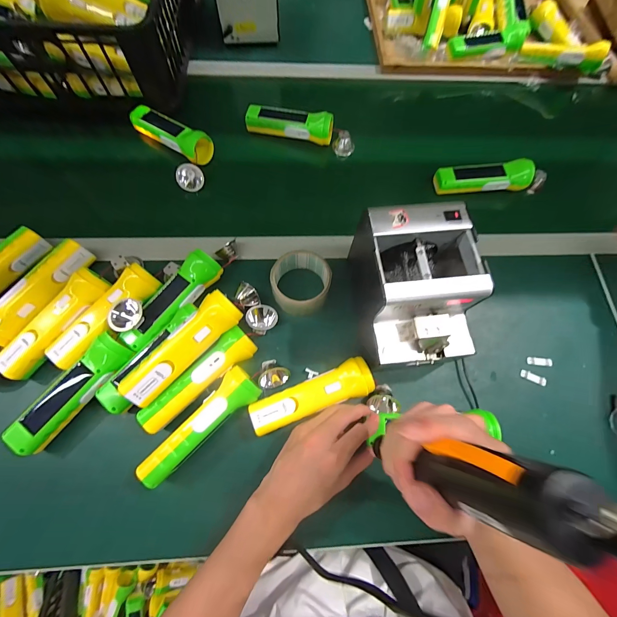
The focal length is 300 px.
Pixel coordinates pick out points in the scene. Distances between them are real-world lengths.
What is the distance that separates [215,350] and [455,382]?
34.1 centimetres

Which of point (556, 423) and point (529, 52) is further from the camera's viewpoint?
point (529, 52)

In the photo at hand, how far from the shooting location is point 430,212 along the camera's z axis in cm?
35.2

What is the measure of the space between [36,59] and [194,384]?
627mm

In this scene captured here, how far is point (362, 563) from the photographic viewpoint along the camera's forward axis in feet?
1.31

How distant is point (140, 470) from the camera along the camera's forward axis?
350mm

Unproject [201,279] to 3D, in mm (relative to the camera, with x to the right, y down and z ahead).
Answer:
(-155, -42, 432)

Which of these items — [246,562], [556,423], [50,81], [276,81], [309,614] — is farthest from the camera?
[276,81]

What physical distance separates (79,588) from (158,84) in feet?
4.20

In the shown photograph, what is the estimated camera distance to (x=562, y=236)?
539 millimetres

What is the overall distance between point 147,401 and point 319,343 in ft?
0.77

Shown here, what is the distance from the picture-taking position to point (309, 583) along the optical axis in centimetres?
37.1

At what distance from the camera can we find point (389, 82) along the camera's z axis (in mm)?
685

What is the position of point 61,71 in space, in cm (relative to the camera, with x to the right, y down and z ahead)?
(-43.6, -41.9, 53.0)

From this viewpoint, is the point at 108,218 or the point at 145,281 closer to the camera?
the point at 145,281

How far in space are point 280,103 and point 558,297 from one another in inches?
31.24

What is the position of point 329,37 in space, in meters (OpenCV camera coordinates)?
(0.061, -0.779, 0.852)

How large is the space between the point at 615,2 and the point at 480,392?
39.32 inches

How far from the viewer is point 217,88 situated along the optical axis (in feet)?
2.42

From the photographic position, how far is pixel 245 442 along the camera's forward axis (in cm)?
39.8

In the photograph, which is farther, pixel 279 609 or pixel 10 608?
pixel 10 608

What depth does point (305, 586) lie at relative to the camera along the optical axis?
14.46 inches

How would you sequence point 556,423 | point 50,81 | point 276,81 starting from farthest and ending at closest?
point 276,81
point 50,81
point 556,423
